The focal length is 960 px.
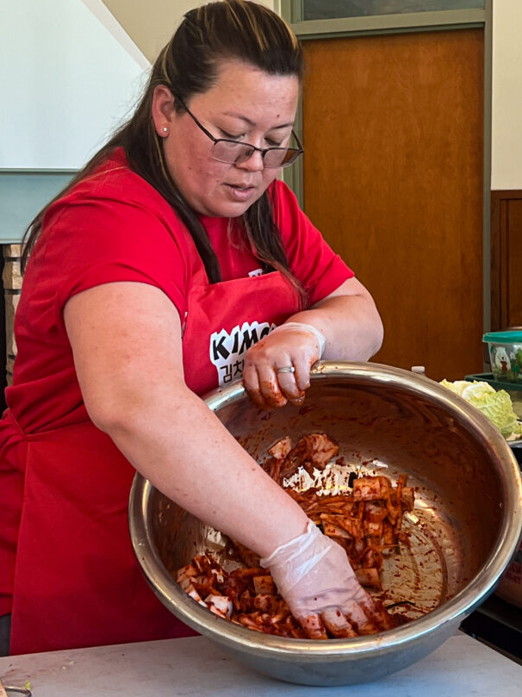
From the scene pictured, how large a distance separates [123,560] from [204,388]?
0.26 meters

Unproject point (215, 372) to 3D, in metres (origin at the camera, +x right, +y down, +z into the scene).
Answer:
(-0.06, 0.03, 1.28)

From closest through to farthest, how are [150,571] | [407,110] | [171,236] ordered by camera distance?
[150,571] < [171,236] < [407,110]

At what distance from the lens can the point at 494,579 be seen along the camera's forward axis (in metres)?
0.96

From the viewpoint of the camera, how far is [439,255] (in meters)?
4.94

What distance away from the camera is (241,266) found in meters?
1.38

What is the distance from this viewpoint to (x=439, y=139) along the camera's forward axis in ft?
16.0

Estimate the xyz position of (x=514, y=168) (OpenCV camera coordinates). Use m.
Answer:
(1.24, -0.88, 4.72)

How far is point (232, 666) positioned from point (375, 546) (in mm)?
237

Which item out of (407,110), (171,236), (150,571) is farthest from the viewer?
(407,110)

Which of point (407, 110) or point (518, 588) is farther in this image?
point (407, 110)

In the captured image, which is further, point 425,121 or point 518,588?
point 425,121

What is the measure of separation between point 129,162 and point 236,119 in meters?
0.17

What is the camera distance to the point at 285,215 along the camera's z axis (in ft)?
4.86

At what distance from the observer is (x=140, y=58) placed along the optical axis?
2.84 m

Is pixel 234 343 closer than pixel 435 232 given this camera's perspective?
Yes

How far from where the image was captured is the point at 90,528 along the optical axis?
1291 millimetres

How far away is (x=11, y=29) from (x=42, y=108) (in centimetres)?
22

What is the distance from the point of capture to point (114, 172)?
4.04 ft

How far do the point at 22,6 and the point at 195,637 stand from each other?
196 centimetres

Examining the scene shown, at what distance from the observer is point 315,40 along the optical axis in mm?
4902

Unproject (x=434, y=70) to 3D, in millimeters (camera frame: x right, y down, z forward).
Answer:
(871, -1396, 4833)

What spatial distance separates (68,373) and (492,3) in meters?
4.06
